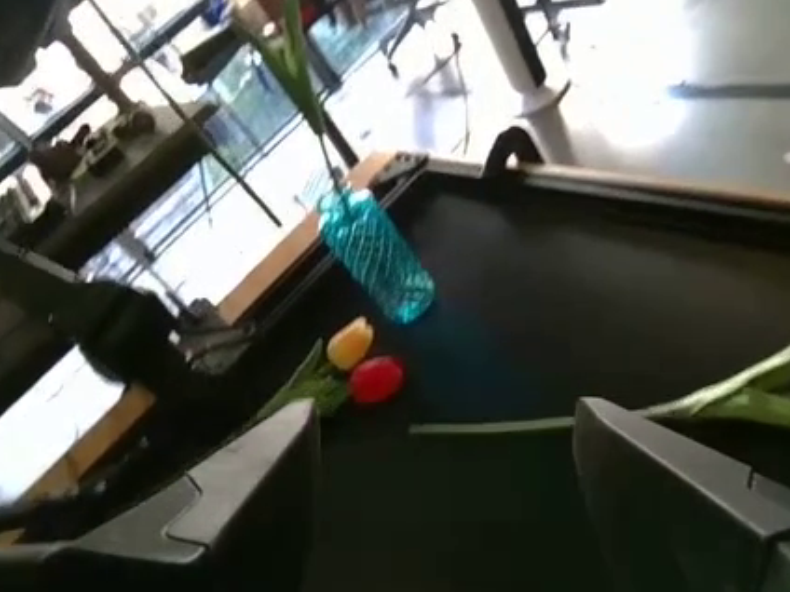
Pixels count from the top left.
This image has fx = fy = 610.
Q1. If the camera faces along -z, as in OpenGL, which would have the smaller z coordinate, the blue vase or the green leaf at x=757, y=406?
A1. The blue vase.

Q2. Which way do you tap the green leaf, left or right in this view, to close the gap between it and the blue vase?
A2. Left.

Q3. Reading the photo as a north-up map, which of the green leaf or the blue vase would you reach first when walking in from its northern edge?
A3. The blue vase.

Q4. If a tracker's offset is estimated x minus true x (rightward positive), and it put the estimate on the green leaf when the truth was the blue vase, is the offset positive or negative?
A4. Positive.

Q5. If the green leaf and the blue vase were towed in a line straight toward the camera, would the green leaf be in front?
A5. Yes.

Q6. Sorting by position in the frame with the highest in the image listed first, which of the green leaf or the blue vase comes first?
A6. The blue vase.

